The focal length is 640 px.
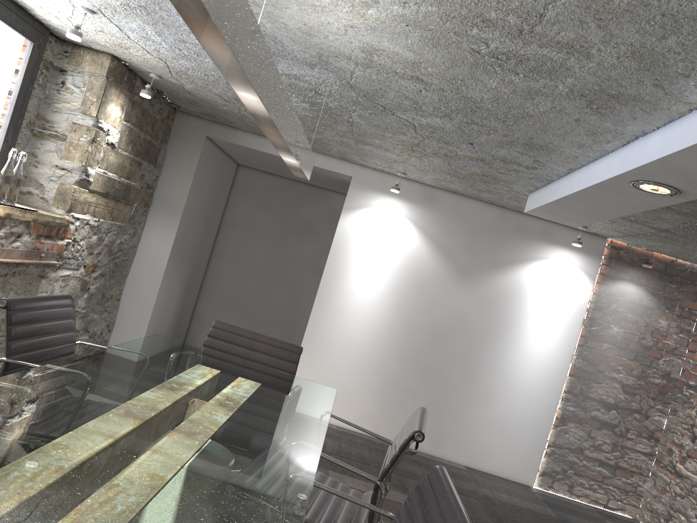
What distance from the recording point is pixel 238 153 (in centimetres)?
593

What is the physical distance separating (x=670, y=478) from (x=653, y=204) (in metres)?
1.44

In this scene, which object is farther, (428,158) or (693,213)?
(428,158)

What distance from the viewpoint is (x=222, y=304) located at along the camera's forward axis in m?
6.72

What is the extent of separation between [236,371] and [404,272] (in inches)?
109

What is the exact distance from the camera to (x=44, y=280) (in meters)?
3.97

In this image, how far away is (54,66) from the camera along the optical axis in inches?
159

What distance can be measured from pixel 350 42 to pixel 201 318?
15.4ft

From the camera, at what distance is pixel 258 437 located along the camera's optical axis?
191cm

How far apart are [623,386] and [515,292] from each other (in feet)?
4.31

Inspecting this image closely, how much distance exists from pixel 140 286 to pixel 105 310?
0.37m

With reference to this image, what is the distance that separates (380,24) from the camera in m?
2.29

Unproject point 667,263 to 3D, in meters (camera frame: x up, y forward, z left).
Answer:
(-0.01, 4.09, -2.04)

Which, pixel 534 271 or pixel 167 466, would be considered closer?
pixel 167 466

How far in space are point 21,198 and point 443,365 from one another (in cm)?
339

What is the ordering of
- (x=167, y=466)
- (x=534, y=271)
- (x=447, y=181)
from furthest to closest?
(x=534, y=271) > (x=447, y=181) > (x=167, y=466)

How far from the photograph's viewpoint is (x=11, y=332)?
2.16m

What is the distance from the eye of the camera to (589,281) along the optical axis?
527cm

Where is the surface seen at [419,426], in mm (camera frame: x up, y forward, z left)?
(-555, 2135, -238)

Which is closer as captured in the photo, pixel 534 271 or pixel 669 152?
pixel 669 152

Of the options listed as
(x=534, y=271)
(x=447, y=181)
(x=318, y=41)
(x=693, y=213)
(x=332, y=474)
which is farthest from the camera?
(x=534, y=271)

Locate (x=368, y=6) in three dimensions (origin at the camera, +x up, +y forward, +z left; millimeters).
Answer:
(872, 2177, -69)

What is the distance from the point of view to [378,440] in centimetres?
522
